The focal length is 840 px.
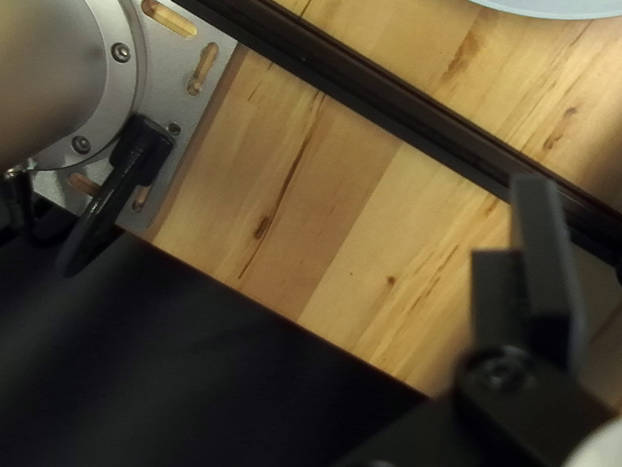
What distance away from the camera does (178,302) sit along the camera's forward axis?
498mm

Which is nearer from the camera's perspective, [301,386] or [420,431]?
[420,431]

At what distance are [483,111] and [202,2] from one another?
140mm

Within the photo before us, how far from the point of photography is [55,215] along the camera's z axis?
48.4 centimetres

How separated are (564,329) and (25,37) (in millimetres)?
320

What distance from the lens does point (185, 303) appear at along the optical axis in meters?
0.497

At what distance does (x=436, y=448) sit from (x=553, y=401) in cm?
1.5

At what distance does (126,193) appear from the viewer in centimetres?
45.2

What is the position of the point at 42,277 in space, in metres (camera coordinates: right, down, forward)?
(-0.150, 0.025, 0.516)

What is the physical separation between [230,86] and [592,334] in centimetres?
22.7

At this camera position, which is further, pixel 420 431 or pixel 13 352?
pixel 13 352

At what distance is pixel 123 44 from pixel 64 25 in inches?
1.37

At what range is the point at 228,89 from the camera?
0.435 meters

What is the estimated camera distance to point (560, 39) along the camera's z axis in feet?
1.252

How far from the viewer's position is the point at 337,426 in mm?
476

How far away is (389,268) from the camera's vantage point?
17.81 inches

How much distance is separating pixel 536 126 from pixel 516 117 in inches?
0.42

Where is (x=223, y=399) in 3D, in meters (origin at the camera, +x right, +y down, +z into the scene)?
(-0.046, 0.092, 0.483)

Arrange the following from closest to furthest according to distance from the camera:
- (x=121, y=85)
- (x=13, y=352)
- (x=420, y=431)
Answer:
(x=420, y=431), (x=121, y=85), (x=13, y=352)

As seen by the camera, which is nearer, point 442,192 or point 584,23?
point 584,23

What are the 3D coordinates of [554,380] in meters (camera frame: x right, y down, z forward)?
(0.029, 0.017, 0.098)

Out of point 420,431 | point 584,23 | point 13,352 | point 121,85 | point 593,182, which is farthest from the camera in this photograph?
point 13,352

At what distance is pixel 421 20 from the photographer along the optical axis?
1.297 ft
